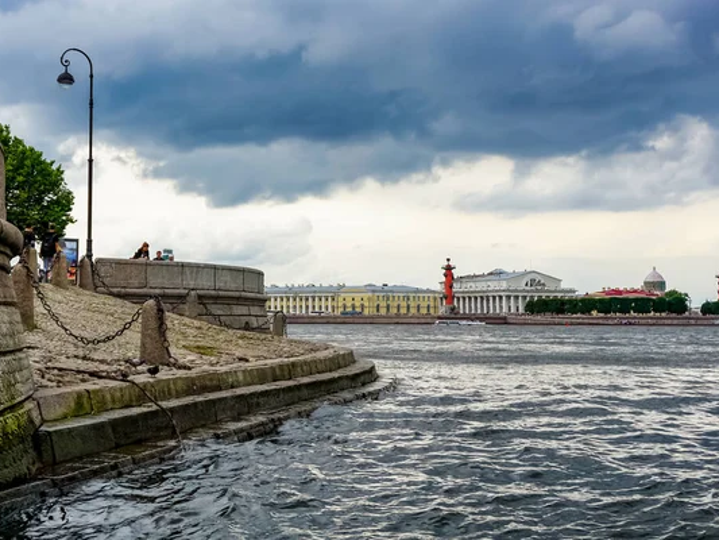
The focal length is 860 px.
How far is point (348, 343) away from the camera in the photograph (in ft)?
149

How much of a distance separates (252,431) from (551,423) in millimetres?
4674

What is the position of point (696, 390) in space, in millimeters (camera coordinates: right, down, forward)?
(7224, 2587, 18408)

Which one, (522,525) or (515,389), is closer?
(522,525)

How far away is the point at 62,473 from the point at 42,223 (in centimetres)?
3070

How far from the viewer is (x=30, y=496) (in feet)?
21.9

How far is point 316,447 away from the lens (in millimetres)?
9991

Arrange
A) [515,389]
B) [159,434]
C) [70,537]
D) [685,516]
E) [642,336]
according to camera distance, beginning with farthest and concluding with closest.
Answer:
1. [642,336]
2. [515,389]
3. [159,434]
4. [685,516]
5. [70,537]

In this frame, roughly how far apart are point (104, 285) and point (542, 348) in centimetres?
2478

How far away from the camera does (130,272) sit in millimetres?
20456

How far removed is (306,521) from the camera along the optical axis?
6.78 metres

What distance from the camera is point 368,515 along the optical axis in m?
7.02

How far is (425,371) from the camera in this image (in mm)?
23254

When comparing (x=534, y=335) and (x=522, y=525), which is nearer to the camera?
(x=522, y=525)

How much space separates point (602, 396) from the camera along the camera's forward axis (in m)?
16.9

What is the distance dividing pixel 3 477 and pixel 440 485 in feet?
12.7

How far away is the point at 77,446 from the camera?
771cm

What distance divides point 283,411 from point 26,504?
560cm

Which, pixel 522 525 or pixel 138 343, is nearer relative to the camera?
pixel 522 525

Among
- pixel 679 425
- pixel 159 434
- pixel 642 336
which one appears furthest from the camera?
pixel 642 336

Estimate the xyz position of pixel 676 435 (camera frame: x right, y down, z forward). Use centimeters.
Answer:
(430, 224, 1164)

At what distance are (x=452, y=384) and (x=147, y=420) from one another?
11175 millimetres

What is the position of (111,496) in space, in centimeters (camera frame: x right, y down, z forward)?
(-205, 187, 709)
